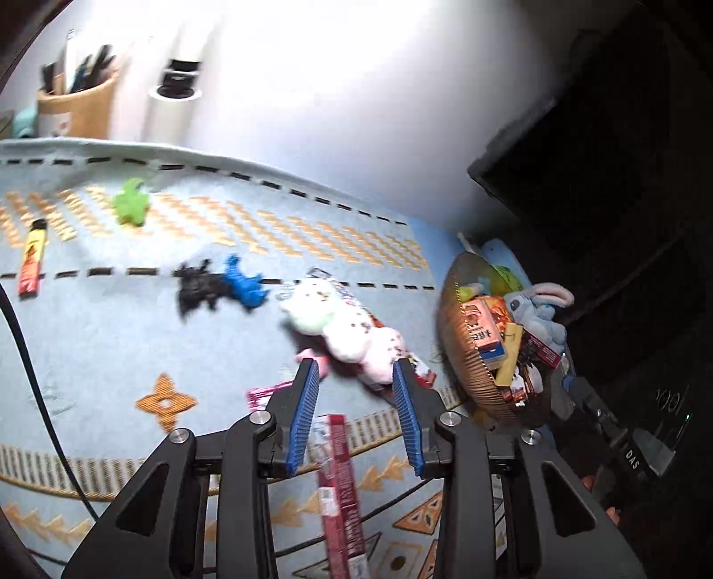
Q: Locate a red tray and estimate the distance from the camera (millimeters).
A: I can't find the red tray in this picture.
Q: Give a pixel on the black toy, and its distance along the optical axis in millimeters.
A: (196,290), 201 mm
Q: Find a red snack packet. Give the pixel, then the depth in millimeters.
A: (341,486), 181 mm
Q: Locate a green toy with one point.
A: (132,207)
